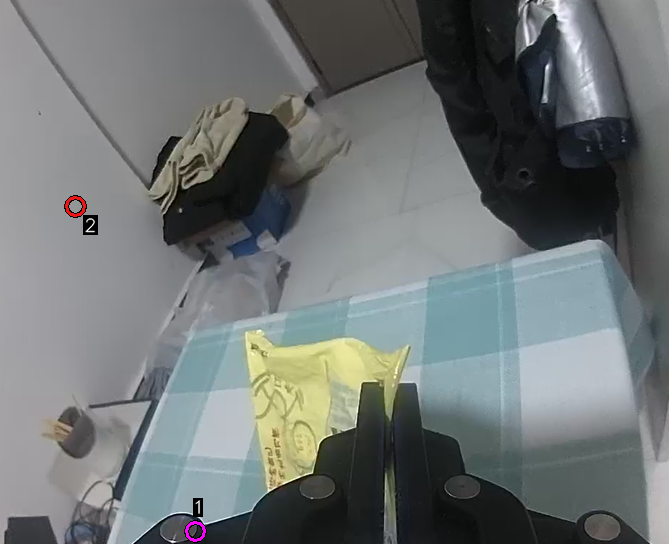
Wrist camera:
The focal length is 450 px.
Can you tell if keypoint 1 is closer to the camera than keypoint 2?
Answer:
Yes
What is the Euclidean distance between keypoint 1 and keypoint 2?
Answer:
Approximately 135.9 centimetres
